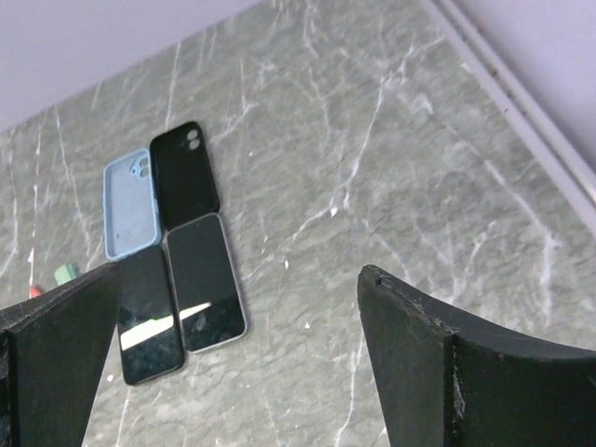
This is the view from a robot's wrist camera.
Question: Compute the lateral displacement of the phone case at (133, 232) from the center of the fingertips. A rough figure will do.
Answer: Left: 6 inches.

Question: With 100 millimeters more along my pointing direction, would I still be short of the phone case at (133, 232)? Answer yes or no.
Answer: Yes.

